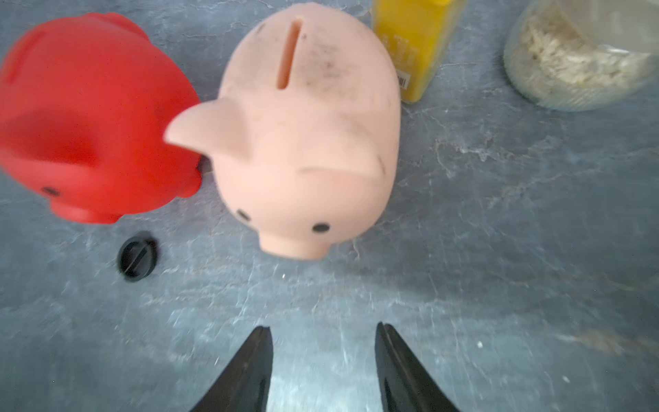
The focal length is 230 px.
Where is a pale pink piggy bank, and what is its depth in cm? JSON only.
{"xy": [298, 132], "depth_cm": 8.3}
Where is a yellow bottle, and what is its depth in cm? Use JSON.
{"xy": [413, 24], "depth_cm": 12.1}
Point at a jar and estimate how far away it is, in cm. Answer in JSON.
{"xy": [582, 47], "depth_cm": 12.4}
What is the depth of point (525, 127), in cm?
16.4
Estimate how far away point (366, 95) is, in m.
0.091
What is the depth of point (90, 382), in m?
0.193
